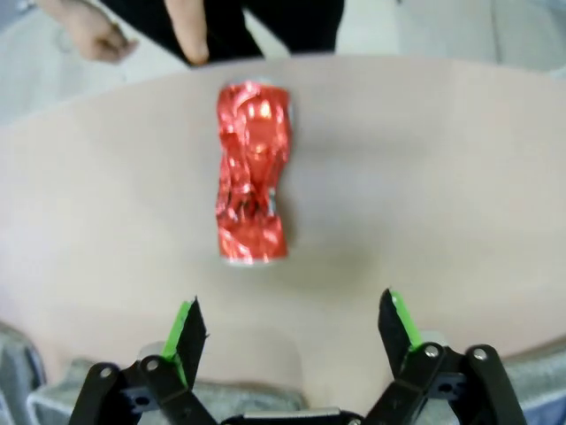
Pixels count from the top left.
Query: From where this photo was taken, how far away is the point at [293, 222] (metres)? Number only.
Result: 0.255
Query: Let me know the depth of the point at [313, 154]. Report lengths in metres. Number only.
Result: 0.249
Query: Between the point at [154, 249] and the crumpled red soda can located at [252, 173], how far is it (metres)? Number only.
Result: 0.124
Query: Which object lies further away from the lens, the point at [427, 34] or the crumpled red soda can located at [252, 173]?
Result: point at [427, 34]
Query: Depth estimate for the point at [154, 249], please. Report lengths in metres. Number only.
Result: 0.274
